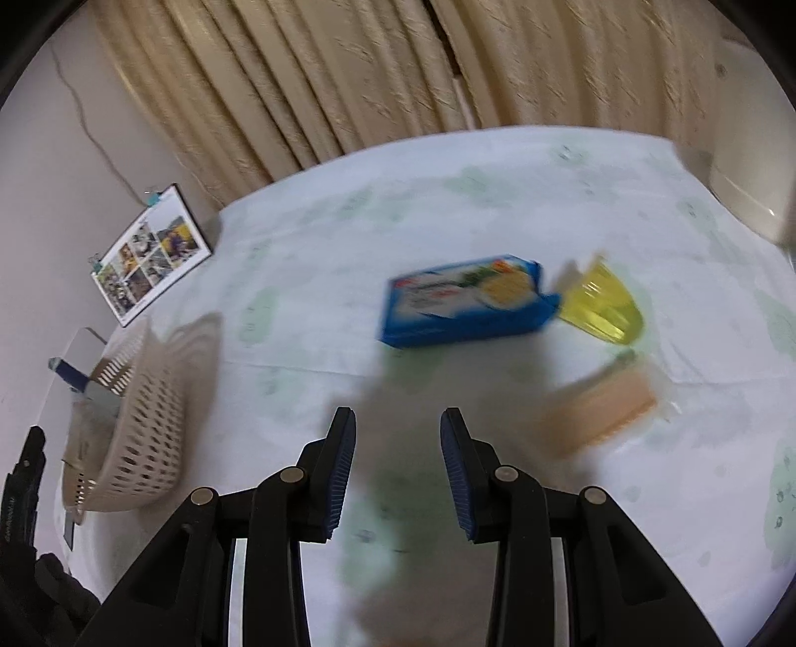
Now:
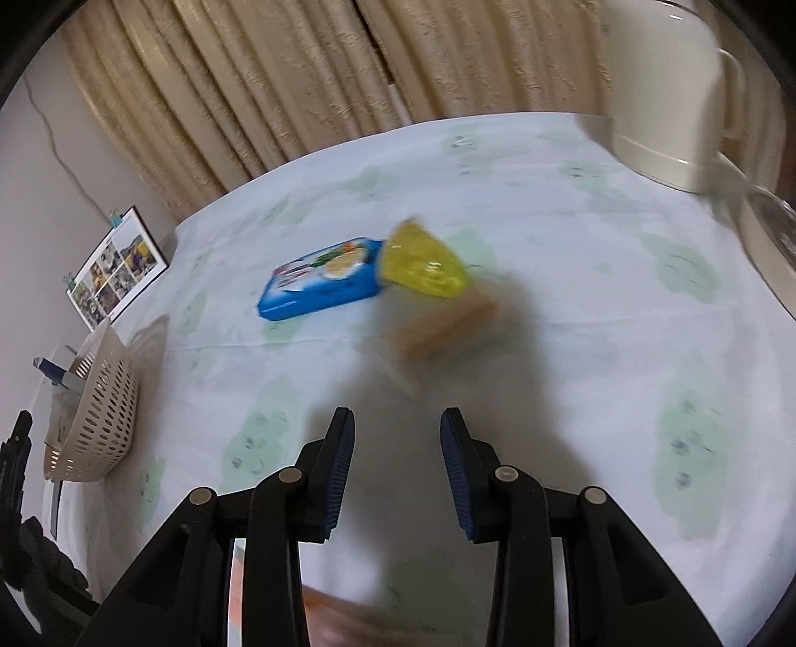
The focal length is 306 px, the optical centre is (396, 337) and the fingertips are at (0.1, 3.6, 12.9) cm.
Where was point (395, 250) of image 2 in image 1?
[587, 290]
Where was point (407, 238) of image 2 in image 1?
[599, 276]
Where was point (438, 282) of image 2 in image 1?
[621, 330]
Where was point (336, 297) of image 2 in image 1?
[492, 329]
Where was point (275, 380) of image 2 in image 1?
[413, 431]
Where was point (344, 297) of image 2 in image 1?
[501, 330]
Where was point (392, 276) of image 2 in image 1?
[569, 315]
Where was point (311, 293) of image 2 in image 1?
[467, 322]
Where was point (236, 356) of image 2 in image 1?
[340, 388]
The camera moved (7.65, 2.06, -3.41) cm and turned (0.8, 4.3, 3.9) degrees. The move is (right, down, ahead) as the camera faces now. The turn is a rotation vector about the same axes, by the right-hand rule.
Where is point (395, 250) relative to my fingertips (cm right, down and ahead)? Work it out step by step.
In image 1: (587, 290)
Lens distortion: too large to triangulate
Estimated depth ≈ 16.3 cm
Right of the camera ≈ -0.1 cm
Down from the camera ≈ -4.8 cm
Offset = (right, down, depth) - fingertips = (-0.1, -4.8, 16.3) - (0.1, 3.6, 12.9) = (-0.2, -8.4, 3.4) cm
Would the fingertips close on that exact spot? no
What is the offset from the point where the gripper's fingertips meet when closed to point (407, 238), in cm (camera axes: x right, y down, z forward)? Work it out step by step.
In image 1: (599, 276)
Lens distortion: too large to triangulate
Estimated depth ≈ 16.2 cm
Right of the camera ≈ 0.6 cm
Down from the camera ≈ -5.5 cm
Offset = (right, down, depth) - fingertips = (0.6, -5.5, 16.2) - (0.1, 3.6, 12.9) = (0.5, -9.1, 3.3) cm
Would the fingertips close on that exact spot? no
